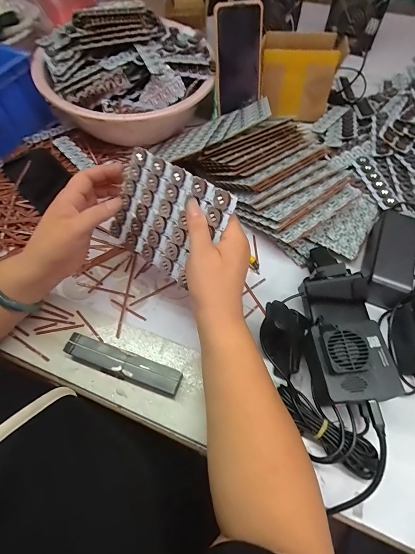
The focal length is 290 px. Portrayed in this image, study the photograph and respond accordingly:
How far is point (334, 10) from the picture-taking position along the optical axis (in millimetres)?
711

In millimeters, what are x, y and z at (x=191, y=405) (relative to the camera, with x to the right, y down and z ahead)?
(-18, 144, 328)

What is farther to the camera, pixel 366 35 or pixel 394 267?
pixel 366 35

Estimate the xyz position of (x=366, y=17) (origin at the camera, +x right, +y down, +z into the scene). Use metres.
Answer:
(0.377, -0.613, 0.694)

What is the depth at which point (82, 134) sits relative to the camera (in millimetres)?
557

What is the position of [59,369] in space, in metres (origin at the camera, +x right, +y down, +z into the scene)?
(-0.179, 0.112, 0.354)

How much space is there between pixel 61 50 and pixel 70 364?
20.47 inches

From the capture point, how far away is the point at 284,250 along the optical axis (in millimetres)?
447

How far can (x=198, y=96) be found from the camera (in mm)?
502

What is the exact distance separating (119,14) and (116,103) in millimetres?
128

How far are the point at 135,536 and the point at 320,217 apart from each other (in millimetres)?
404

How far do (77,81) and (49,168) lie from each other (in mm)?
155

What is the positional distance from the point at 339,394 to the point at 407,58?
962 millimetres

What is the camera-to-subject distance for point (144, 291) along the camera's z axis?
41.6 cm

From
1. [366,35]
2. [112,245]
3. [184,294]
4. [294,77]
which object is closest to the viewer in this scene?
[184,294]

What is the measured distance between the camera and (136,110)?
479 millimetres

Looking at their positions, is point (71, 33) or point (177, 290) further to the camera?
point (71, 33)

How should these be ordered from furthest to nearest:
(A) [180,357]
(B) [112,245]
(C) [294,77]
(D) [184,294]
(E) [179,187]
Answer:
(C) [294,77] → (B) [112,245] → (D) [184,294] → (A) [180,357] → (E) [179,187]

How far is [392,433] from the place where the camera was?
1.078 feet

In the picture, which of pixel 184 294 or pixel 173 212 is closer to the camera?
pixel 173 212

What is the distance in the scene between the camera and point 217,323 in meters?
0.261

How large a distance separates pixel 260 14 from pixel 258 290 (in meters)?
0.437

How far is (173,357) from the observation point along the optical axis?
1.168 feet
